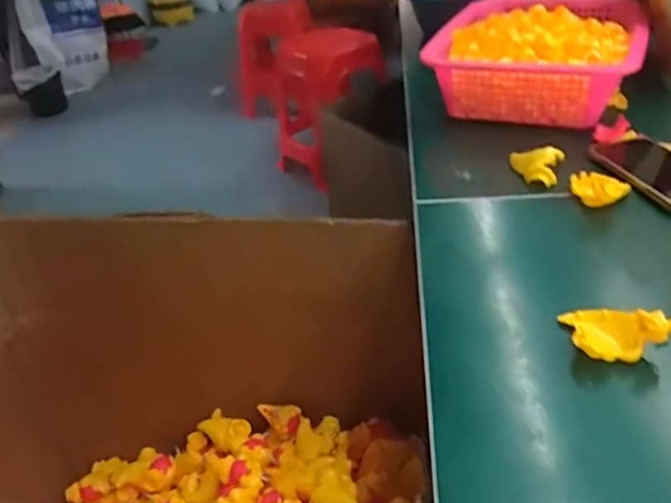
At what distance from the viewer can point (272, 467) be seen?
832 mm

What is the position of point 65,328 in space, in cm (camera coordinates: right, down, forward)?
(-43.3, 12.3, 92.9)

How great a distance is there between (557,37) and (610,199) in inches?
10.89

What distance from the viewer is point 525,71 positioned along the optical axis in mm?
690

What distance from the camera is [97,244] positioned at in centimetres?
77.6

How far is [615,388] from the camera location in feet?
1.403

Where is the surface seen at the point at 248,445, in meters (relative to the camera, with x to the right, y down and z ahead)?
(-0.126, 0.280, 0.837)

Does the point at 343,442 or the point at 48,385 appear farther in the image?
the point at 48,385

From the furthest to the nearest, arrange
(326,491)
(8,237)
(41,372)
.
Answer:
(41,372) > (8,237) > (326,491)

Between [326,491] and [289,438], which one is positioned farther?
[289,438]

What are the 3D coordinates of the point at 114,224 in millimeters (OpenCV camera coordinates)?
(-282, -34, 742)

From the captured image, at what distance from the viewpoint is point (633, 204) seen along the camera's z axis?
56.6 centimetres

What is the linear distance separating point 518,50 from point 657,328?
43.7 centimetres

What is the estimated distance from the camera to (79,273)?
0.826m

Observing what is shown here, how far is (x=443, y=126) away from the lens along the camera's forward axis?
2.842ft

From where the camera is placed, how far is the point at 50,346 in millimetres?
962

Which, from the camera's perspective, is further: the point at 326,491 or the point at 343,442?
the point at 343,442

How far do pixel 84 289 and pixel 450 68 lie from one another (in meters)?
0.607

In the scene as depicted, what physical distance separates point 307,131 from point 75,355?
151.5 cm

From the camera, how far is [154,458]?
95.9cm

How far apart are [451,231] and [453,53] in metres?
0.308

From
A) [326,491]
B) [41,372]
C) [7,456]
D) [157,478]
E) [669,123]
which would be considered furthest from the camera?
[7,456]

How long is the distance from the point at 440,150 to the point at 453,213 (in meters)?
0.289
